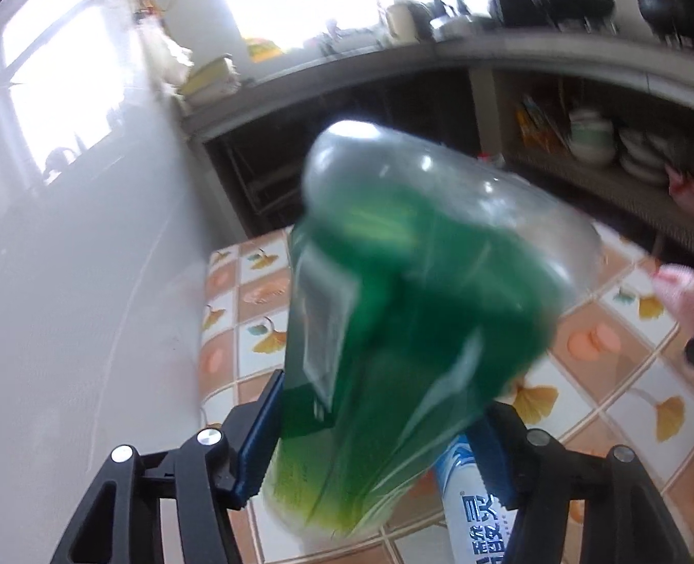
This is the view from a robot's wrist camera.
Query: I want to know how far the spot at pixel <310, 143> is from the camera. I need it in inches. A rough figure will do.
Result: 53 inches
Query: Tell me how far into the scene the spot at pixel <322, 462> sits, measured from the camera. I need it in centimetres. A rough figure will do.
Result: 9 centimetres
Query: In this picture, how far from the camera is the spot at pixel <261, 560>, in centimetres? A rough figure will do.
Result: 17 centimetres
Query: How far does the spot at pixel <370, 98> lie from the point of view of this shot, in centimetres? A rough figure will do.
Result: 122 centimetres
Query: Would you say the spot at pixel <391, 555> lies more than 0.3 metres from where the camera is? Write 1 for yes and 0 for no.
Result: 0
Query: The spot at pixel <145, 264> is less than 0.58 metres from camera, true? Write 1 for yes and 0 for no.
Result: 1
